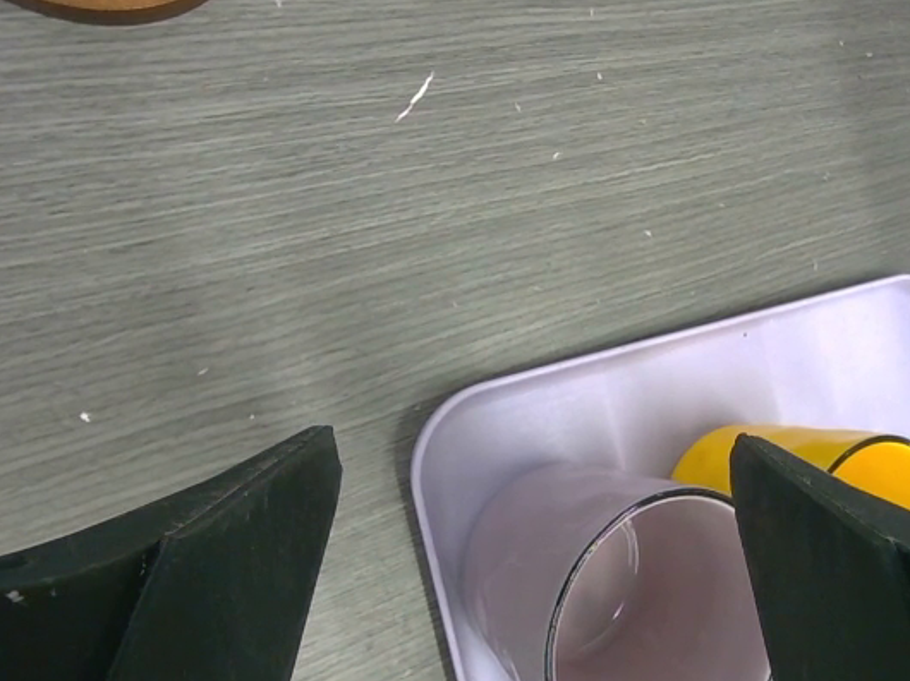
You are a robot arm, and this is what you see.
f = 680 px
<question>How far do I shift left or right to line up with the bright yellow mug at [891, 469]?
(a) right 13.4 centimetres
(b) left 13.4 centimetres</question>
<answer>a</answer>
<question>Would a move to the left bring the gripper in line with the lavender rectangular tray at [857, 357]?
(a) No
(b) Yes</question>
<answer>a</answer>
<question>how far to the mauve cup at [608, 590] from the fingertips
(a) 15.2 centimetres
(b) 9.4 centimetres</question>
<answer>a</answer>
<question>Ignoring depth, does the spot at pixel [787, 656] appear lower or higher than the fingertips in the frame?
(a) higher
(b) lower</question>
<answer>b</answer>
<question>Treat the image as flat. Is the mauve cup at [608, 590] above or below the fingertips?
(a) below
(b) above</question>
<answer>a</answer>
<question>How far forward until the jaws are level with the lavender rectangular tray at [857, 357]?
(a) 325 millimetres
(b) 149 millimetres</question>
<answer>b</answer>
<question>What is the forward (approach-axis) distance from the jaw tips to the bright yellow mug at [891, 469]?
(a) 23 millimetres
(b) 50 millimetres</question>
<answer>b</answer>
